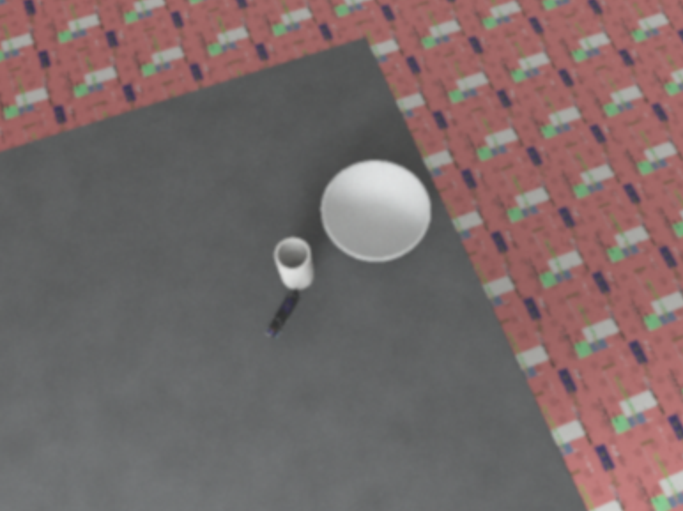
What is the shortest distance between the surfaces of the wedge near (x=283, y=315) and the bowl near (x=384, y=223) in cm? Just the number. 8
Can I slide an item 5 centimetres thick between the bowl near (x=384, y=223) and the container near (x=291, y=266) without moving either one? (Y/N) N
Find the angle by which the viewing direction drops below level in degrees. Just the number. 69
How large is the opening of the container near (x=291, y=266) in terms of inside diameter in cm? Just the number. 4
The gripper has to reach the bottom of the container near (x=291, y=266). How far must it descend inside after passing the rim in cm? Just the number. 8
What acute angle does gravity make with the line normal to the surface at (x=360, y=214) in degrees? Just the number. 3
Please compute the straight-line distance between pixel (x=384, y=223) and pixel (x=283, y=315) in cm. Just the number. 21
